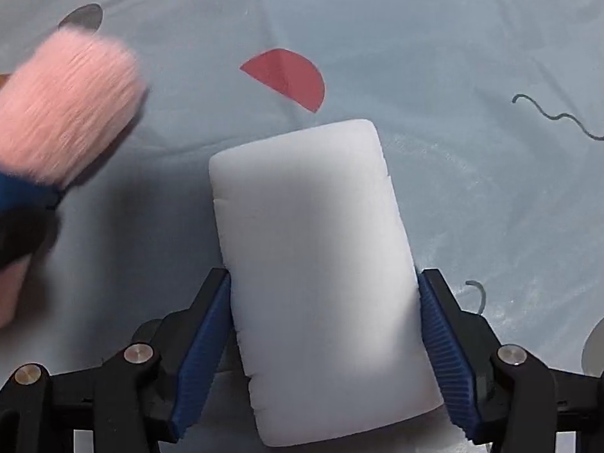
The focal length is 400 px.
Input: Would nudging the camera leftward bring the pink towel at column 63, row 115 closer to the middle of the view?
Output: yes
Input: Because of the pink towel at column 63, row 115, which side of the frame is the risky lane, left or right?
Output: left
